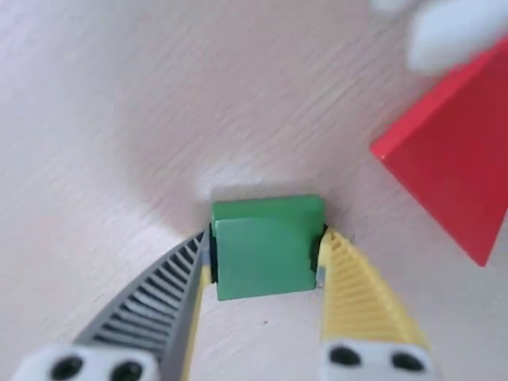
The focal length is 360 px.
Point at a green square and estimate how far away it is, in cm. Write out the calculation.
Position in the image: (266, 250)
Edge pixels: (264, 198), (272, 294)
Size in the image = sqrt((272 - 264)^2 + (294 - 198)^2) = 96 px
Real size ≈ 3.7 cm
Depth = focal length * real size / size in the image = 360 * 3.7 / 96 = 13.9 cm
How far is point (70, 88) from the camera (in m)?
0.11
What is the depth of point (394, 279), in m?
0.16
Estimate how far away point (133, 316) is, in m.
0.09
